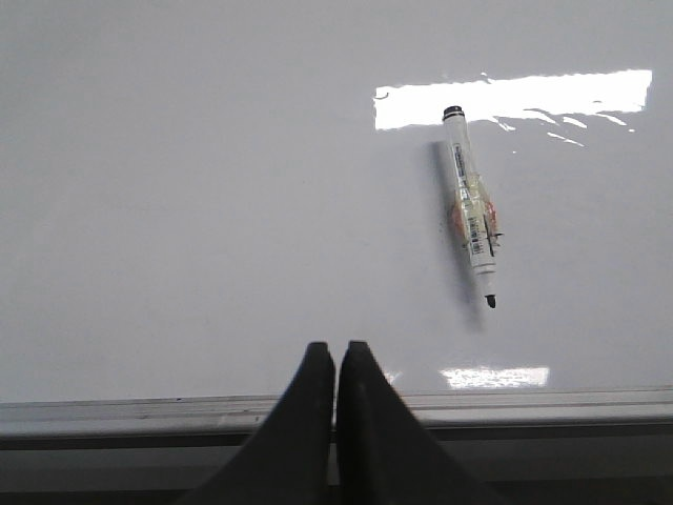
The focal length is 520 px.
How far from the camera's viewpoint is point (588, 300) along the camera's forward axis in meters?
0.337

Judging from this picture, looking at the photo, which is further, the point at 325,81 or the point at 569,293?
the point at 325,81

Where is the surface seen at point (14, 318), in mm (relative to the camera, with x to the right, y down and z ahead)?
(-202, 54, 328)

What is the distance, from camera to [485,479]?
35.2 centimetres

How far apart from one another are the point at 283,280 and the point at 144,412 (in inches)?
4.45

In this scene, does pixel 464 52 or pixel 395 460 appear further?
pixel 464 52

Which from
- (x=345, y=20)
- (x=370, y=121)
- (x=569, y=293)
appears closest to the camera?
(x=569, y=293)

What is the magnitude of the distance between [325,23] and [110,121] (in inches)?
6.96

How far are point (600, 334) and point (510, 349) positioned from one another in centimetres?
5.9

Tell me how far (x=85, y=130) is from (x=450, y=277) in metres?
0.275

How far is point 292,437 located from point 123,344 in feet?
0.923

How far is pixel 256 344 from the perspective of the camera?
0.326 meters

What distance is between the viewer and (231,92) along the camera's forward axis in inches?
15.15

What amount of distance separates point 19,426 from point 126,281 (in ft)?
0.330

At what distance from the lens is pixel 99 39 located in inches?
15.63

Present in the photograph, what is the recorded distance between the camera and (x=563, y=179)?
1.196ft

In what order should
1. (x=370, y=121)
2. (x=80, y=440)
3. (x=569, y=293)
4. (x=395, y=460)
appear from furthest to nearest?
(x=370, y=121) → (x=569, y=293) → (x=80, y=440) → (x=395, y=460)

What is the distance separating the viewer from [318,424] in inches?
3.16

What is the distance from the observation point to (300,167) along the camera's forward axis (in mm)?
366

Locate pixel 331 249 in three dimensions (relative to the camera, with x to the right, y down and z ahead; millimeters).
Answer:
(-4, 12, 346)

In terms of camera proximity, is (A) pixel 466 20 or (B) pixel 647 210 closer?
(B) pixel 647 210

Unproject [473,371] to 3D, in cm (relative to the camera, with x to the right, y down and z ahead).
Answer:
(8.4, 8.7, 32.2)

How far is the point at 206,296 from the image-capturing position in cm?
33.5
